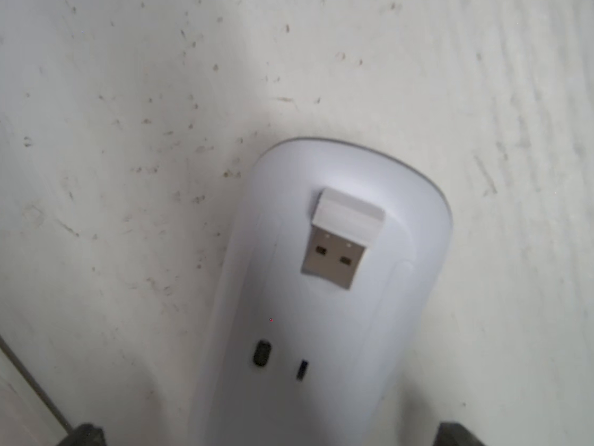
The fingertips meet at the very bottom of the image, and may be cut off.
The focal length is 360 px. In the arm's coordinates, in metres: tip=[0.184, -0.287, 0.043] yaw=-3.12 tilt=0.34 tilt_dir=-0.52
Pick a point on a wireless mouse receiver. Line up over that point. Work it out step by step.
Wireless mouse receiver: pixel (341, 239)
Spot straight below the gripper: (281, 411)
Offset right in the image ≈ 0.015 m
Offset up in the image ≈ 0.051 m
Image right, in the arm's axes = (cos(yaw), sin(yaw)) = (cos(-3.12), sin(-3.12)) = (-1.000, -0.022)
Image up, in the arm's axes = (-sin(yaw), cos(yaw)) = (0.022, -1.000)
Move = offset right × image right + offset up × image up = 0.015 × (-1.000, -0.022) + 0.051 × (0.022, -1.000) = (-0.014, -0.051) m
New position = tip + move = (0.184, -0.287) + (-0.014, -0.051) = (0.170, -0.338) m
Length of the move = √((-0.014)² + (-0.051)²) = 0.053 m
Lined up before the move (within 0.02 m)? 0.053 ≥ 0.02, so no
